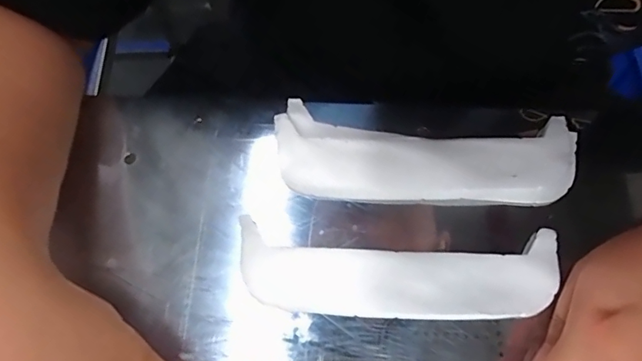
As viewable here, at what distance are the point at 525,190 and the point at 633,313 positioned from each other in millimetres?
97

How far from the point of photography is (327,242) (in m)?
0.300

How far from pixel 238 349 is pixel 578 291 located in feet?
0.637

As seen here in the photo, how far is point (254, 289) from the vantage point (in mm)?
285

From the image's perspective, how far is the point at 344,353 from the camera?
27.5 cm

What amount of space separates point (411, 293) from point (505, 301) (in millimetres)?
55

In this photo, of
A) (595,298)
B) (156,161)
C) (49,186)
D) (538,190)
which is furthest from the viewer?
(156,161)

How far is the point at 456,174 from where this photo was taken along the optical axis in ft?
0.979

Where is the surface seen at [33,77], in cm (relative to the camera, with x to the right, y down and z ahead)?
(-18.2, -6.5, 29.1)

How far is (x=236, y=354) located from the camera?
0.275 metres

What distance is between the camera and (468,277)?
28.0 centimetres

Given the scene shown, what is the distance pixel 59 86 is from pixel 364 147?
0.207m

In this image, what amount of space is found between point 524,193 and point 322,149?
134 mm

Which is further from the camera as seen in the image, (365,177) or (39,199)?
(365,177)

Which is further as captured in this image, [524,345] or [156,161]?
[156,161]

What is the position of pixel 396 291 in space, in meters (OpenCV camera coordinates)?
(0.046, 0.068, 0.282)

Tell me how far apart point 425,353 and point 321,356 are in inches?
2.47

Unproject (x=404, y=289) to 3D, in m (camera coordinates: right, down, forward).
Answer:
(0.051, 0.067, 0.282)

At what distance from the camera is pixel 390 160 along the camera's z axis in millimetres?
304

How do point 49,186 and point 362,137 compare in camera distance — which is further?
point 362,137

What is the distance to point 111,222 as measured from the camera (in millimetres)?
313

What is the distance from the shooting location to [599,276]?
241 mm

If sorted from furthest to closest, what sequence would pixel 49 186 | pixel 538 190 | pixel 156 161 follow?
pixel 156 161, pixel 538 190, pixel 49 186
